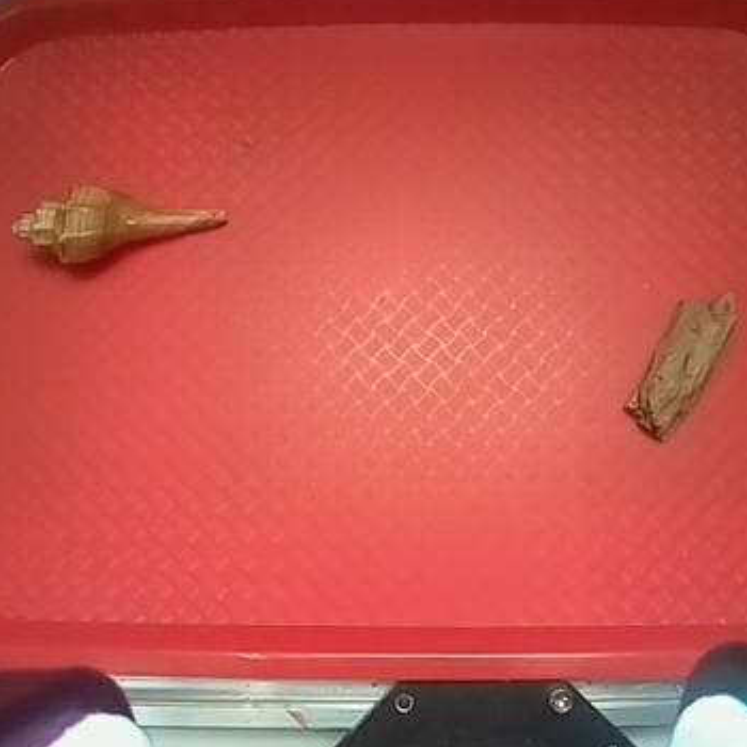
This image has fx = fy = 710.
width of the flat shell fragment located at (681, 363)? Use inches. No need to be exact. approx. 1 in
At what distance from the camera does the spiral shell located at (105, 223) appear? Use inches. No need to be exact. approx. 11 in
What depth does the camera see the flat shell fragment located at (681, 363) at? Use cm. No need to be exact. approx. 29 cm
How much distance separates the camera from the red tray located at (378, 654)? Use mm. approx. 276 mm
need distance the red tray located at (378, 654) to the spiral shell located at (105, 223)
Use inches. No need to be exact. approx. 8 in
